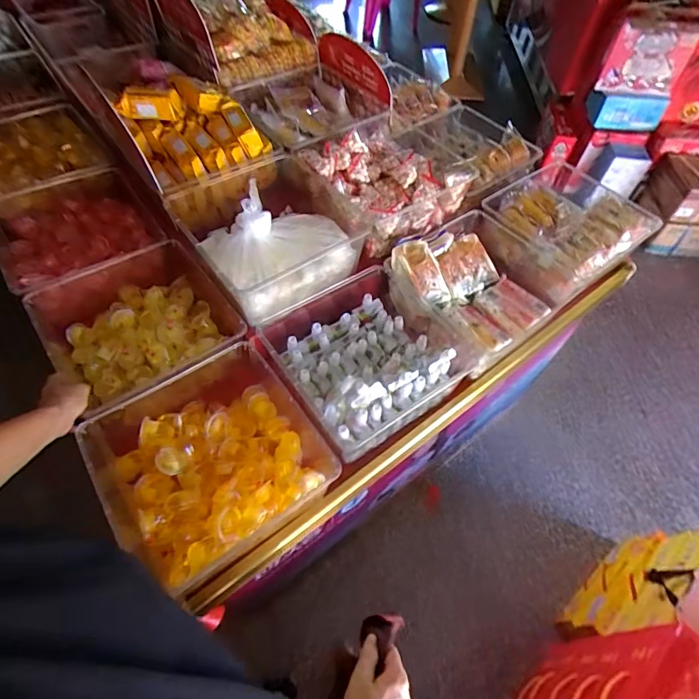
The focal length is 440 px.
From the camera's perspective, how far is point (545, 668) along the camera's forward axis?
111.0 centimetres

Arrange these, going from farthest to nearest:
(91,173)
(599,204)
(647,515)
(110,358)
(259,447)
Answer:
(647,515), (91,173), (599,204), (110,358), (259,447)

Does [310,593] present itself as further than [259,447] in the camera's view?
Yes

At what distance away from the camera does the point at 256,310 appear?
823mm

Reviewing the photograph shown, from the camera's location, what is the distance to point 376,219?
878mm

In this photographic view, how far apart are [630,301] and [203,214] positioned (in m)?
1.998

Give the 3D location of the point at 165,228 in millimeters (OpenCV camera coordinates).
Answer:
(-465, -307, 1118)

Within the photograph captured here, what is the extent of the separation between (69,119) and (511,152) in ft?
4.311

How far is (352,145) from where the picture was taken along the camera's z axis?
3.383 feet

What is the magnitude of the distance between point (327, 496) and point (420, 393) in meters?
0.245

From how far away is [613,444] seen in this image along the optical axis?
63.13 inches

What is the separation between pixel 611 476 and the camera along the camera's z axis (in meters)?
1.539

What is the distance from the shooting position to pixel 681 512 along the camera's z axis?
148.3 cm

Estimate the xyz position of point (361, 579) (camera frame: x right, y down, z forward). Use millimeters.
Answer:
(36, 698, 1341)

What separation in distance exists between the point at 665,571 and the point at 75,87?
6.208ft

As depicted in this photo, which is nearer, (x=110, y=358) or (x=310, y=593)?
(x=110, y=358)

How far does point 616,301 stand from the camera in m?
2.095

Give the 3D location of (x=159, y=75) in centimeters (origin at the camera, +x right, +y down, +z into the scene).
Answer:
(-68.0, -98.1, 157.7)

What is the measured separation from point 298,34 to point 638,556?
2.118m

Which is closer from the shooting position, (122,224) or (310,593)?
(122,224)

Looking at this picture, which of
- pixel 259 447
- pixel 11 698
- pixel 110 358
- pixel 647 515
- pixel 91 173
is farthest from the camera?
pixel 647 515

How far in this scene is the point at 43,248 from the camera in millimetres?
1153

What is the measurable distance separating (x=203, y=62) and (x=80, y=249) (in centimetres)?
81.1
